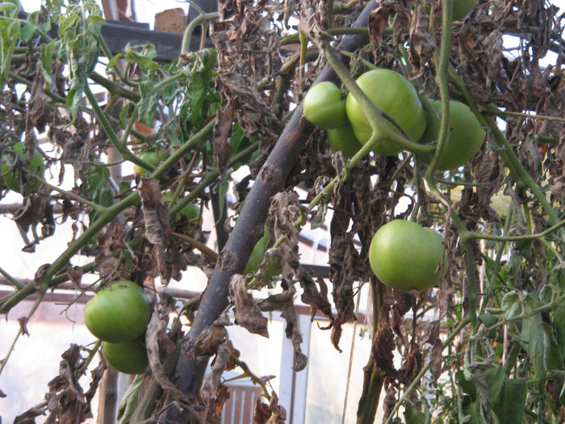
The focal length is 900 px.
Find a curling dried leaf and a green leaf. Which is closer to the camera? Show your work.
Curling dried leaf: pixel (247, 308), depth ~ 71.7 cm
Green leaf: pixel (540, 346), depth ~ 82.1 cm
Comparison: 71.7 < 82.1
Closer: curling dried leaf
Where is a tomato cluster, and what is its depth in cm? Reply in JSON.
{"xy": [399, 115], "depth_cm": 76.7}
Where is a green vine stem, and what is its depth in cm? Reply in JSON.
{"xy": [504, 147], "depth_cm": 84.6}
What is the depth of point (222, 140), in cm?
83.7
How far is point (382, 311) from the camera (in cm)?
92.9
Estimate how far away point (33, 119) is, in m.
1.063
